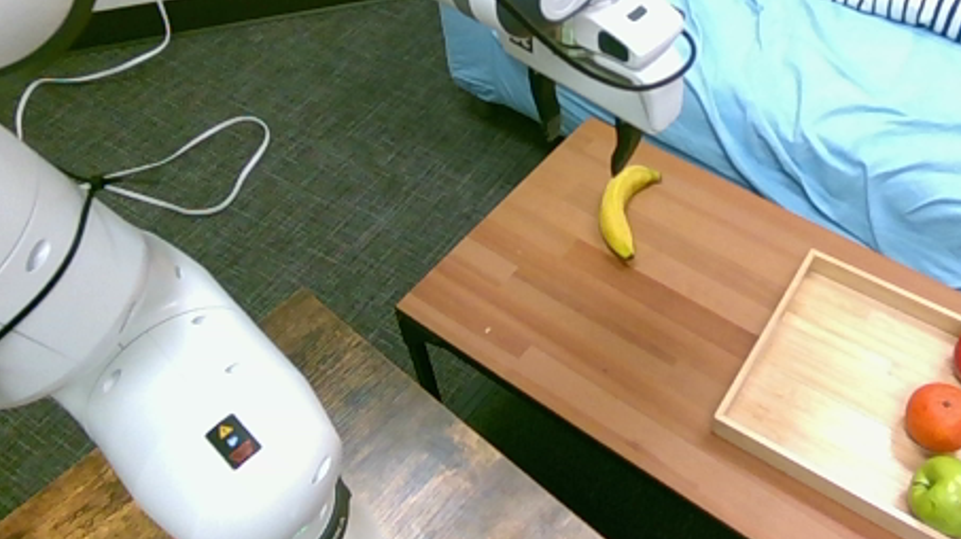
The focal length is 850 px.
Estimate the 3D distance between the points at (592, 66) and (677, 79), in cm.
8.1
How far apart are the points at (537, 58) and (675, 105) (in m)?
0.15
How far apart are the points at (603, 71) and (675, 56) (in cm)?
7.1
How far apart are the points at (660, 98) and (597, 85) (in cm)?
7.6
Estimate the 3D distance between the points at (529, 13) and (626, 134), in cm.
23.1
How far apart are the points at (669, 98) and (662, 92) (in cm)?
1.5
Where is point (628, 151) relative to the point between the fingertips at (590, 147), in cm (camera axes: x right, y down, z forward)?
3.7, 0.6, -4.3
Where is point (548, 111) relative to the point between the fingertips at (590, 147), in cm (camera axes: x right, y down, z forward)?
-4.4, -3.7, -0.7
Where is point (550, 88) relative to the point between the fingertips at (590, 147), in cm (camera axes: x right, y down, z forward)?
-4.2, -5.9, -3.5
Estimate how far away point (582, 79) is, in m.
0.81
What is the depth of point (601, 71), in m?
0.78
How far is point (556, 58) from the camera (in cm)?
81.2
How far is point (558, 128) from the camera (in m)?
0.91
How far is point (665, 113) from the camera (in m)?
0.76
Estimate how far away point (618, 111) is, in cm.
80.8
